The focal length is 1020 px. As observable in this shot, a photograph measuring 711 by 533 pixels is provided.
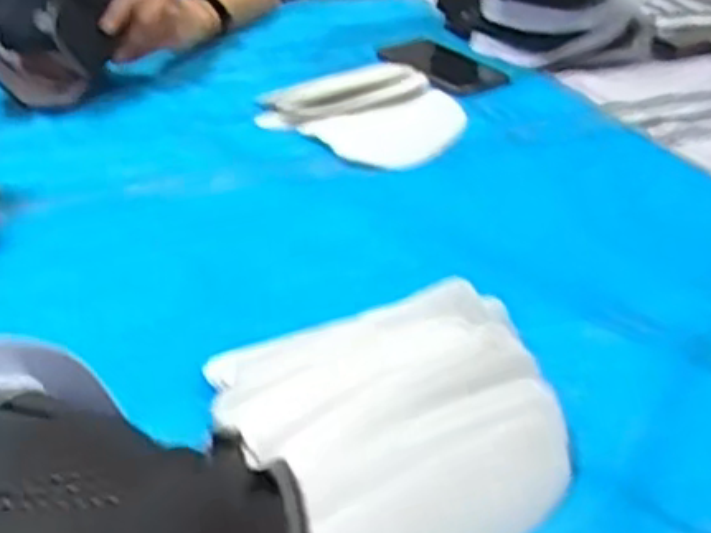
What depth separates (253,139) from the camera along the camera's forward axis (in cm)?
94.7

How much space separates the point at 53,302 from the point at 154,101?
1.197 ft

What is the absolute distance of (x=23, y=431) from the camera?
1.163 feet

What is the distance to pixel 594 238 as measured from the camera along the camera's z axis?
803 mm

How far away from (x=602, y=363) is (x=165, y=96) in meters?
0.57

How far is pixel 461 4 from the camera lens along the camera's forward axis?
3.804 ft

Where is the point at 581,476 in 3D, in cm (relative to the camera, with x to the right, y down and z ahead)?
(12.6, 11.6, 58.4)

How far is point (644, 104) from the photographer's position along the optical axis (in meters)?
1.01

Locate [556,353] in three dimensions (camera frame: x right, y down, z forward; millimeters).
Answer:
(130, 56, 673)

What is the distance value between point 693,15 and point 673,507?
32.18 inches

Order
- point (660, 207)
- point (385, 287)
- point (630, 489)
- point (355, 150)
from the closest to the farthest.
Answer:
point (630, 489) < point (385, 287) < point (660, 207) < point (355, 150)

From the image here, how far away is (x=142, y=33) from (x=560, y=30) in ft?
1.44

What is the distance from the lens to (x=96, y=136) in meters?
0.96

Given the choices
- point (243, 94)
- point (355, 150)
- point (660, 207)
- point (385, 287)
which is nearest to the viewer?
point (385, 287)

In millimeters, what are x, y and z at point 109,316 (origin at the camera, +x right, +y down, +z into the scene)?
(-173, 34, 712)

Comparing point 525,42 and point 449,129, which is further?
point 525,42

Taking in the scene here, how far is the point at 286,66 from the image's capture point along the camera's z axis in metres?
1.11

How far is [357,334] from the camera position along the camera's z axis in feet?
2.15

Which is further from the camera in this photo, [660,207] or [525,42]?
[525,42]

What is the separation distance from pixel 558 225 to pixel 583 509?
0.30 m

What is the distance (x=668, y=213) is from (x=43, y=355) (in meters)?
0.57

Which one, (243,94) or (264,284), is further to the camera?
(243,94)

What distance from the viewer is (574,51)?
1.07 metres
